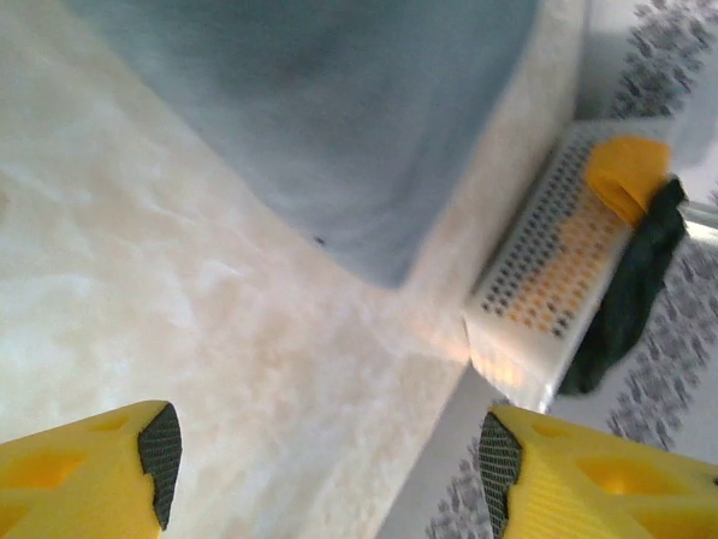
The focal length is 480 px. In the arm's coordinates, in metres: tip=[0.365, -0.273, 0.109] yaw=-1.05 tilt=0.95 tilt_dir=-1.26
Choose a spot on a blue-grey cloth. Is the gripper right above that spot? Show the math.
Blue-grey cloth: pixel (345, 82)
Spot straight below the gripper: (85, 266)
Gap right in the image ≈ 0.066 m
Gap up in the image ≈ 0.044 m
Image right, in the arm's axes = (cos(yaw), sin(yaw)) = (cos(-1.05), sin(-1.05)) = (0.498, -0.867)
Image up, in the arm's axes = (-sin(yaw), cos(yaw)) = (0.867, 0.498)
Move = gap right · image right + gap up · image up = 0.066 · (0.498, -0.867) + 0.044 · (0.867, 0.498) = (0.071, -0.035) m
New position = tip + move = (0.365, -0.273) + (0.071, -0.035) = (0.436, -0.308) m
Distance to move = √(0.071² + (-0.035)²) = 0.079 m
Lined up (within 0.02 m)? 0.079 ≥ 0.02, so no
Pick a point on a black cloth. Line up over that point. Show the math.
Black cloth: pixel (617, 325)
Spot straight below the gripper: (85, 266)
Gap right in the image ≈ 0.357 m
Gap up in the image ≈ -0.216 m
Image right, in the arm's axes = (cos(yaw), sin(yaw)) = (cos(-1.05), sin(-1.05)) = (0.498, -0.867)
Image up, in the arm's axes = (-sin(yaw), cos(yaw)) = (0.867, 0.498)
Move = gap right · image right + gap up · image up = 0.357 · (0.498, -0.867) + (-0.216) · (0.867, 0.498) = (-0.009, -0.417) m
New position = tip + move = (0.365, -0.273) + (-0.009, -0.417) = (0.356, -0.690) m
Distance to move = √((-0.009)² + (-0.417)²) = 0.417 m
Lined up already (within 0.02 m)? 0.417 ≥ 0.02, so no
